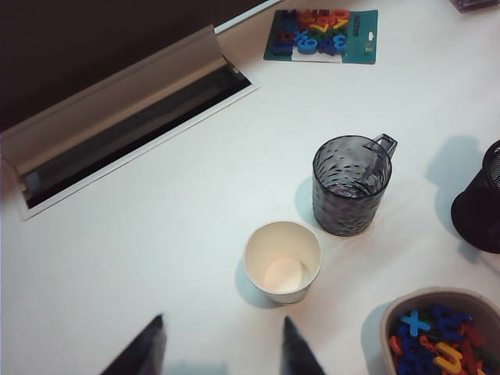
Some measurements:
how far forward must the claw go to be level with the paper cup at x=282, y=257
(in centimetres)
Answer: 25.3 cm
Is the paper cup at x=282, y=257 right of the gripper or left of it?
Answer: Right
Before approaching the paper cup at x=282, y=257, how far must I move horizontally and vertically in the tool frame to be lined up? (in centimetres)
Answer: 3.6 cm to the right and 18.7 cm down
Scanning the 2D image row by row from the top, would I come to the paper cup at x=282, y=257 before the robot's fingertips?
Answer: Yes
